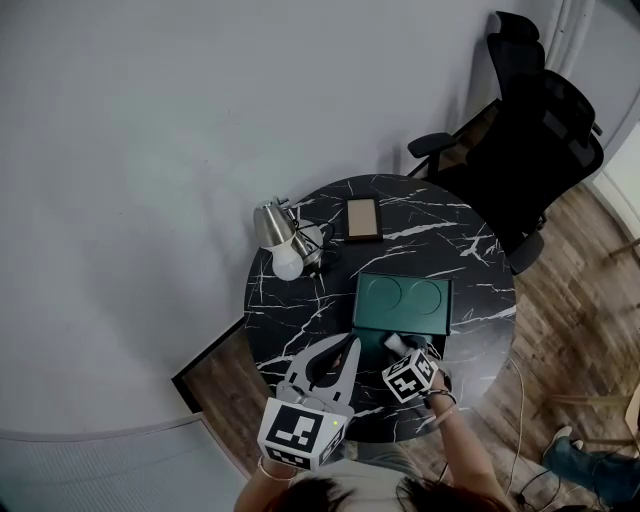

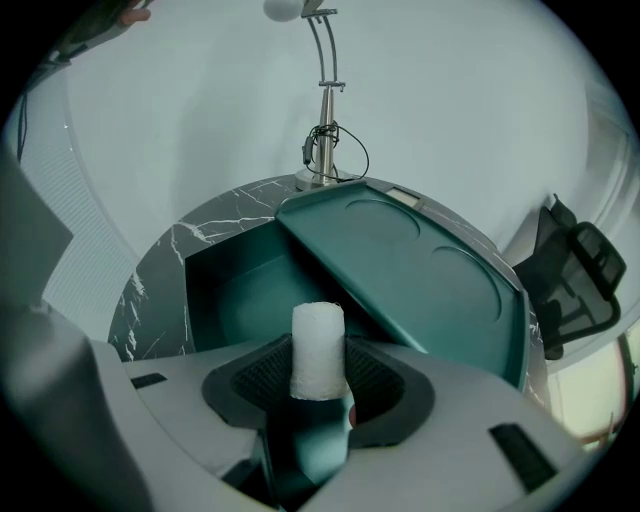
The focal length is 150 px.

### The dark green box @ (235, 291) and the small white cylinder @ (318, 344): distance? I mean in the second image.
11.2 centimetres

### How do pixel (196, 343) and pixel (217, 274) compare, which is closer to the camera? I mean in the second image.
pixel (196, 343)

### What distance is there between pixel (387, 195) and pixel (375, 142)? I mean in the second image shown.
46.3 centimetres

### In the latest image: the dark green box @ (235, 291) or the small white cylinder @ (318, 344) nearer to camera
the small white cylinder

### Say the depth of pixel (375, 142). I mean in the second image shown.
45.8 centimetres

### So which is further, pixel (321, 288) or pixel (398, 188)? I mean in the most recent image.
pixel (398, 188)

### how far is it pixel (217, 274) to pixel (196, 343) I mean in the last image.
8.6 centimetres

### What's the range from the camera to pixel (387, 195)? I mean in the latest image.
17.7 centimetres

